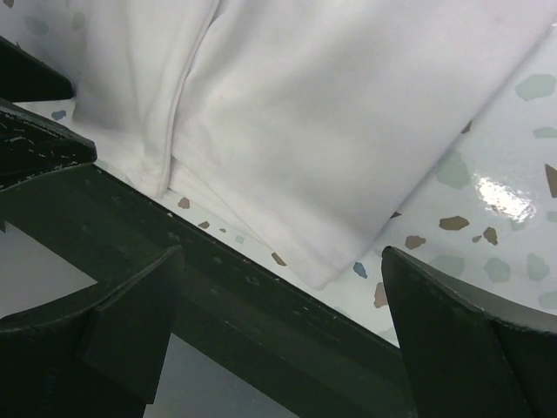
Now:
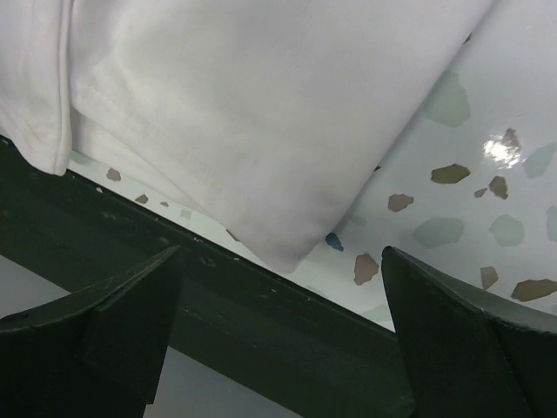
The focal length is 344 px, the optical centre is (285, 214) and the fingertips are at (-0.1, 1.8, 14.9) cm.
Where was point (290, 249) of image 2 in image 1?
[323, 273]
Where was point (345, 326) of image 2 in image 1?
[363, 343]
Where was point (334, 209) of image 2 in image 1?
[362, 243]
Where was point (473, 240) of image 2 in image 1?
[471, 276]
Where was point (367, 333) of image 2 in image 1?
[382, 351]
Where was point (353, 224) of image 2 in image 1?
[377, 256]
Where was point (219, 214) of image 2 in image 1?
[267, 238]
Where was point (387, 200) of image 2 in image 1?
[405, 240]
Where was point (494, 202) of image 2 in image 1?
[487, 247]
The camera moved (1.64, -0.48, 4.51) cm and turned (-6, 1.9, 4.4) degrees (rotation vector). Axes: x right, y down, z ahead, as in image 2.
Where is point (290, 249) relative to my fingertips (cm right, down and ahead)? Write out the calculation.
Match in image 1: (323, 273)
Lens distortion: small
Without the rotation = (323, 273) rotated by (6, -1.9, -4.4) degrees = (314, 234)
Parallax in x = 314 - 290 = 24 px
Pixels from centre = 314 - 285 = 29 px
Depth = (focal length * move right - pixels from centre * move ahead) / parallax = (344 * 1.64 - 29 * 4.51) / 24 = (564.16 - 130.79) / 24 = 433.37 / 24 = 18.1 cm
Right of the camera = (x - centre x) * depth / focal length = (290 - 285) * 18.1 / 344 = 0.3 cm
Down from the camera = (y - centre y) * depth / focal length = (249 - 214) * 18.1 / 344 = 1.8 cm
Offset = (right, down, depth) - fingertips = (0.3, 1.8, 18.1) - (-0.1, 1.8, 14.9) = (0.4, 0.0, 3.2) cm
Between the fingers? no
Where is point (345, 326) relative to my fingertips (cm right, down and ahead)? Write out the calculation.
Match in image 1: (363, 343)
Lens distortion: small
Without the rotation = (363, 343) rotated by (6, -1.9, -4.4) degrees = (357, 297)
Parallax in y = 297 - 326 = -29 px
Pixels from centre = 297 - 214 = 83 px
Depth = (focal length * move down - pixels from centre * move ahead) / parallax = (344 * (-0.48) - 83 * 4.51) / (-29) = (-165.12 - 374.33) / (-29) = -539.45 / (-29) = 18.6 cm
Right of the camera = (x - centre x) * depth / focal length = (345 - 285) * 18.6 / 344 = 3.2 cm
Down from the camera = (y - centre y) * depth / focal length = (326 - 214) * 18.6 / 344 = 6.1 cm
Offset = (right, down, depth) - fingertips = (3.2, 6.1, 18.6) - (-0.1, 1.8, 14.9) = (3.3, 4.3, 3.7) cm
Between the fingers? no
